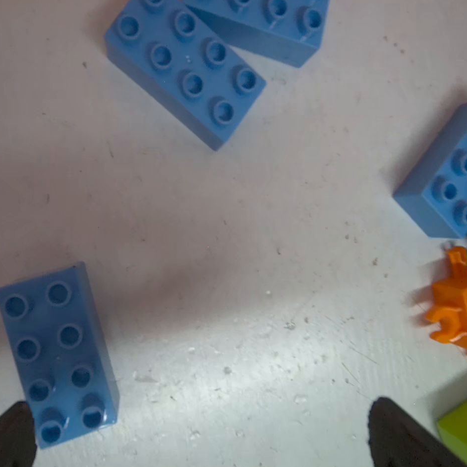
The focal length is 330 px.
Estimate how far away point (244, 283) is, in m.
0.165
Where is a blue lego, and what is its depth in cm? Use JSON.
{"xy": [165, 48], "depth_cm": 13.4}
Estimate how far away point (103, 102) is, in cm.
15.2
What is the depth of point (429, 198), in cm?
16.0
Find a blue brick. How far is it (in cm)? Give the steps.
Pixel: (49, 314)
Endpoints: (39, 276), (83, 434)
Apparent size = sqrt((83 - 39)^2 + (434 - 276)^2) = 164 px
True size ≈ 6.3 cm
Depth = focal length * true size / apparent size = 330 * 6.3 / 164 = 12.7 cm
